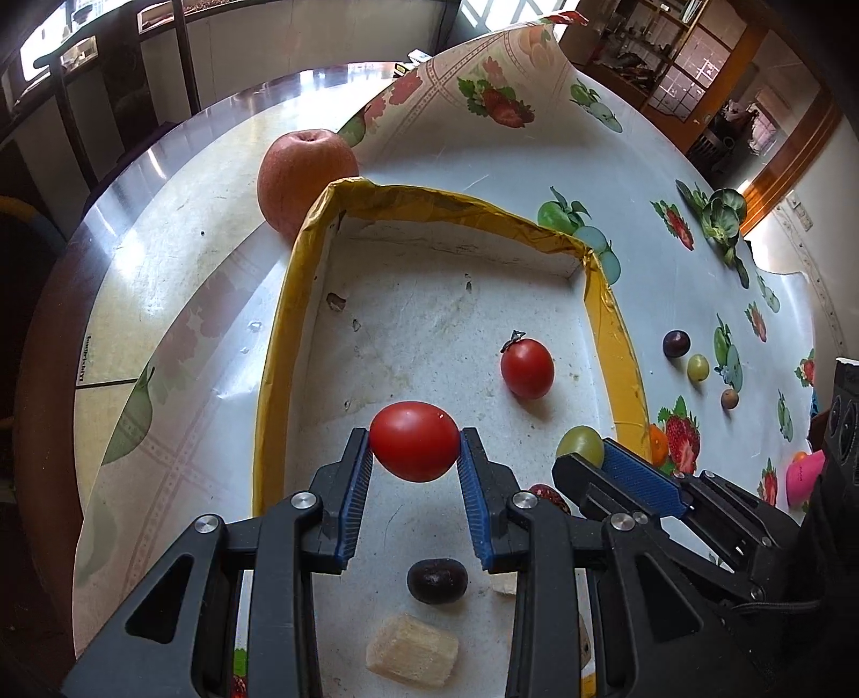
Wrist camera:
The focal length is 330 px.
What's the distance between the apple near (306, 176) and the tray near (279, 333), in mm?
105 mm
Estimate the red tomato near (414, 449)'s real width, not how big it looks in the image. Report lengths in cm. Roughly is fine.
3 cm
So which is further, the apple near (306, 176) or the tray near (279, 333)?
The apple
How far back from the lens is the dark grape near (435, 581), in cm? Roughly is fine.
12 cm
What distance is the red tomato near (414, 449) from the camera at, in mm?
105 mm
